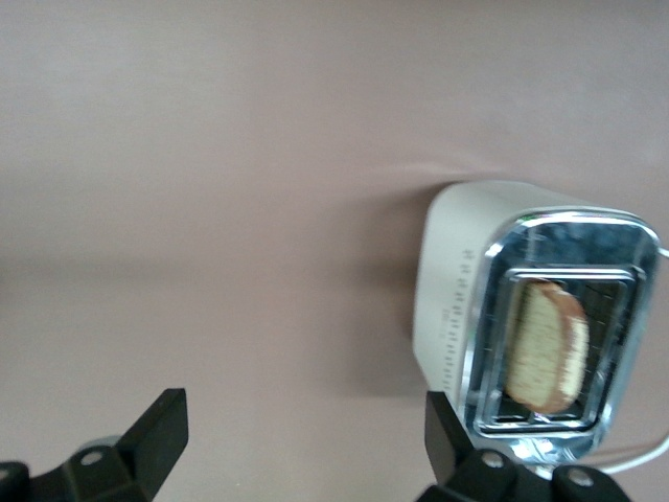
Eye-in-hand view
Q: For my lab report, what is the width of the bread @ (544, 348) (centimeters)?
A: 6.6 cm
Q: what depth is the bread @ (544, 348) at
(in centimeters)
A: 31.9 cm
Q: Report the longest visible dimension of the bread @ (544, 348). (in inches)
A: 4.2 in
